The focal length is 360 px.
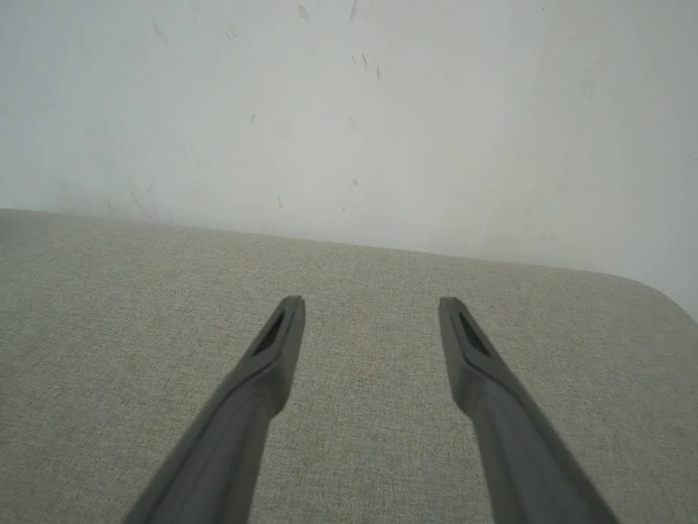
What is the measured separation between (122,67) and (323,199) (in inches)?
13.19

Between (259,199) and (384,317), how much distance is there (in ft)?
1.17

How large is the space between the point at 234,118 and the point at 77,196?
371mm

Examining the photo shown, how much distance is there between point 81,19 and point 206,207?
11.78 inches

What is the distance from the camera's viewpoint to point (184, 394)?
0.26 meters

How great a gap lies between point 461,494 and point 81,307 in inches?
13.66

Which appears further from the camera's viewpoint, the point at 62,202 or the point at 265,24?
the point at 62,202

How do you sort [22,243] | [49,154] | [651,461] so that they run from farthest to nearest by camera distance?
1. [49,154]
2. [22,243]
3. [651,461]

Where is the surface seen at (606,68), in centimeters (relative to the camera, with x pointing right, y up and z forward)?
(30.6, 23.0, 39.8)

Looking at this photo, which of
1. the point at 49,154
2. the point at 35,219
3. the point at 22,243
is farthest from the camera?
the point at 49,154

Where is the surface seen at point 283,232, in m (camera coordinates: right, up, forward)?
(-0.114, 0.051, 0.630)

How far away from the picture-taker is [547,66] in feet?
1.35

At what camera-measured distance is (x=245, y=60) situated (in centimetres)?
47.6

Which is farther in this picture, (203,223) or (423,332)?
(203,223)

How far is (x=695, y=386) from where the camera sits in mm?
285

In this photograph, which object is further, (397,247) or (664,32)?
(397,247)

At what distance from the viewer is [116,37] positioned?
0.49 m

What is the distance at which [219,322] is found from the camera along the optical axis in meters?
0.32

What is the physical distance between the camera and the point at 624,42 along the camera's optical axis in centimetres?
37.9

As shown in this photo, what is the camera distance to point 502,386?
7.4cm

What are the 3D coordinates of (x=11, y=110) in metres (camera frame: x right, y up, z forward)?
(-0.548, 0.245, 0.591)

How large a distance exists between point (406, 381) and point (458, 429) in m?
0.05

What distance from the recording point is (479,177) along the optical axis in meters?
0.51
